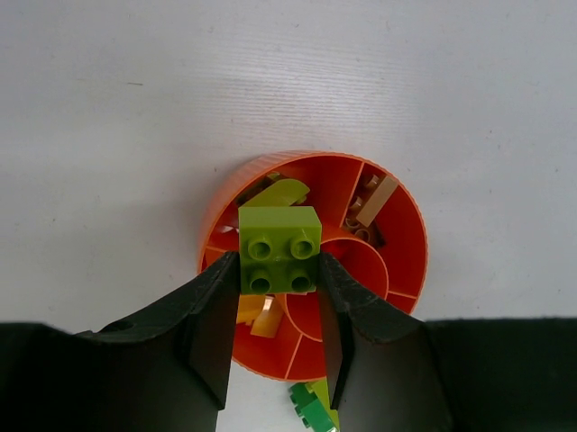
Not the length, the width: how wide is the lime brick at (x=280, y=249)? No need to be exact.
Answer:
3 centimeters.
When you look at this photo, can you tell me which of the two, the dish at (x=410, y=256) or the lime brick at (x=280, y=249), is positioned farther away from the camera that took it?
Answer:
The dish.
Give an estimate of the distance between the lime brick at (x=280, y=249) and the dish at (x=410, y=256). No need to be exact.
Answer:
14 centimeters.
